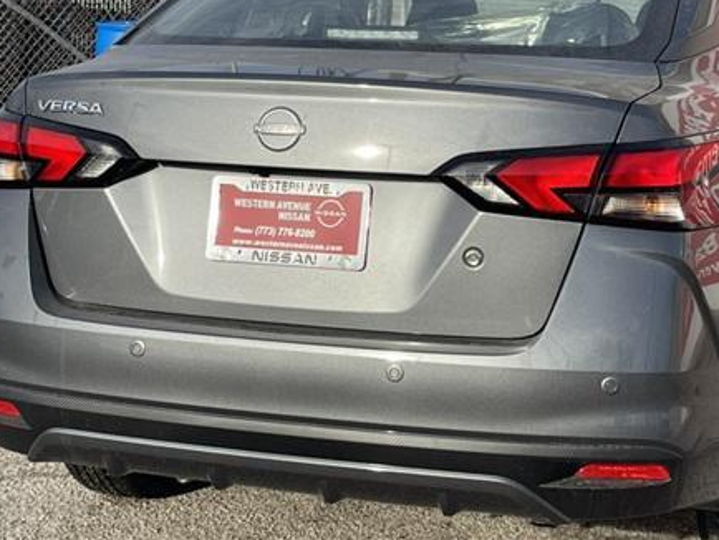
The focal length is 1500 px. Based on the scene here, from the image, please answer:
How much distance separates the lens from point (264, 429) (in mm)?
2979

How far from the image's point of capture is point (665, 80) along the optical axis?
10.2 feet

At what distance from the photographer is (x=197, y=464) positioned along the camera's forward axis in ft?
10.1

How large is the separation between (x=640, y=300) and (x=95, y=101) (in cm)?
120

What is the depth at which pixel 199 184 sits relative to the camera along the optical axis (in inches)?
119

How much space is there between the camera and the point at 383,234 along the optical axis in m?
2.90

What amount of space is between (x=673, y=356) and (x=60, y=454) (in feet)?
4.30

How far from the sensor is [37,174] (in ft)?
10.5

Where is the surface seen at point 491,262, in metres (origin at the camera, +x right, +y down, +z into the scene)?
(0.25, -0.01, 2.86)

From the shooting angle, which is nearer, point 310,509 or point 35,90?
point 35,90

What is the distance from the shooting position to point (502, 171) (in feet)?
9.35

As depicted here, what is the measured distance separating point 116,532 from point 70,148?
1163 mm

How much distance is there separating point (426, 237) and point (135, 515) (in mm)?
1475

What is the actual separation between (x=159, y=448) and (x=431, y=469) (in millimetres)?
575

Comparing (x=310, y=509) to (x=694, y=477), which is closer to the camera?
(x=694, y=477)

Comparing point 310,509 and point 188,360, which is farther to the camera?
point 310,509

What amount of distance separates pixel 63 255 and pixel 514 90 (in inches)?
39.5

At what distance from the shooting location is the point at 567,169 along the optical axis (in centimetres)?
283

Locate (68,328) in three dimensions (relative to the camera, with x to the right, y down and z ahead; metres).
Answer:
(-0.60, 0.12, 3.11)

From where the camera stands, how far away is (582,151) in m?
2.84

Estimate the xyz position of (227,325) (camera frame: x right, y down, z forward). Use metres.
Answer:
(-0.26, 0.11, 3.01)
